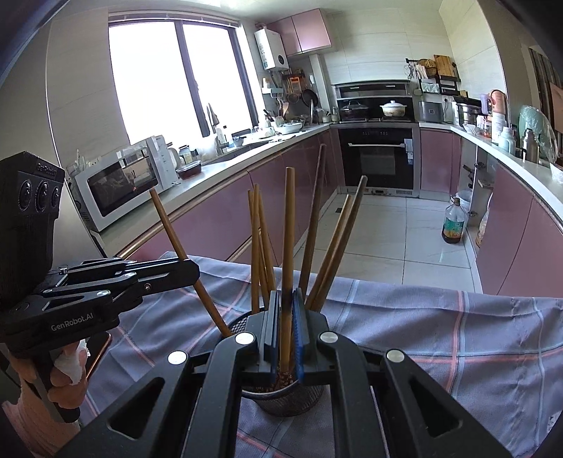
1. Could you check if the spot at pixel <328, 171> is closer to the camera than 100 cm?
No.
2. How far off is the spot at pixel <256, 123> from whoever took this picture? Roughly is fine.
203 cm.
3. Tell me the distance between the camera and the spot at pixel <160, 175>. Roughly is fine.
74 cm.
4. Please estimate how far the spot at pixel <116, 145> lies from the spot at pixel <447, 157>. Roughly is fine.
254 cm.
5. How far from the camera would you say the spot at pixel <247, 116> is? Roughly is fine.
195 cm.
